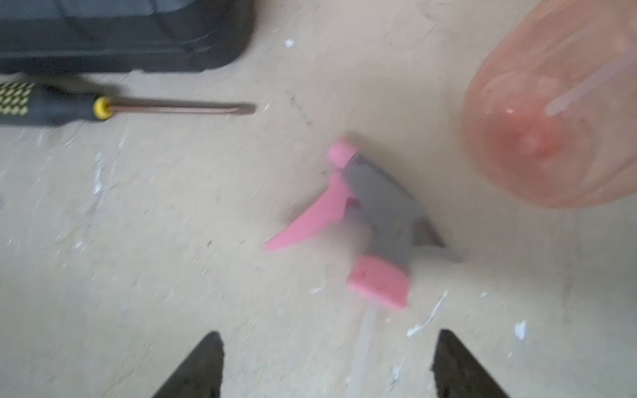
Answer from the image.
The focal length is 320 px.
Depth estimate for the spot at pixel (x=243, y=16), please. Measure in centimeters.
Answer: 19.4
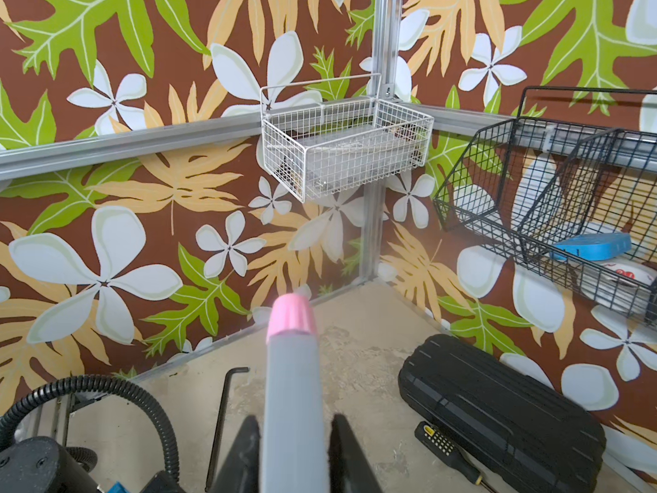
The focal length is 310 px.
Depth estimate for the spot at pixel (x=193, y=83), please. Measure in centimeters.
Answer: 47.3
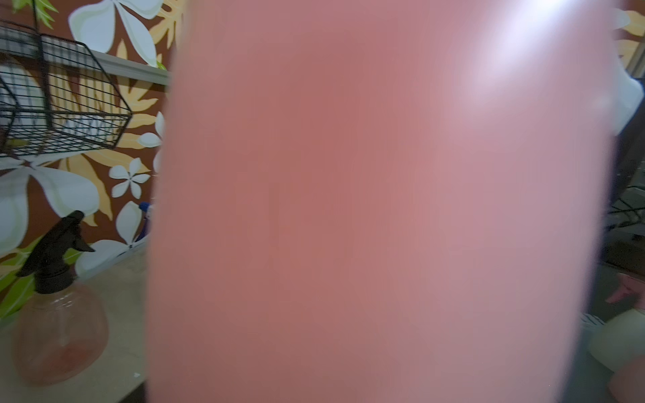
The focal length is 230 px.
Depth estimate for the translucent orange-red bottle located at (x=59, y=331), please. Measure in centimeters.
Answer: 28.3
